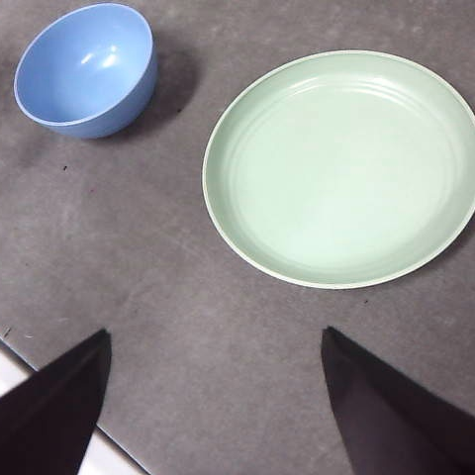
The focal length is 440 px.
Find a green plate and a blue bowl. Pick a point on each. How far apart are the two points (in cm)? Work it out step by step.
Green plate: pixel (344, 160), depth: about 35.0 cm
Blue bowl: pixel (85, 76), depth: about 45.6 cm
Difference in the image plane: about 25.5 cm
Depth difference = 45.6 - 35.0 = 10.6 cm
Distance = sqrt(difference in the image plane^2 + depth difference^2) = sqrt(25.5^2 + 10.6^2) = 27.6 cm
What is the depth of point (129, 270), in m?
0.37
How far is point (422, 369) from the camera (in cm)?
28.5
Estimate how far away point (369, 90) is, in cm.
36.4
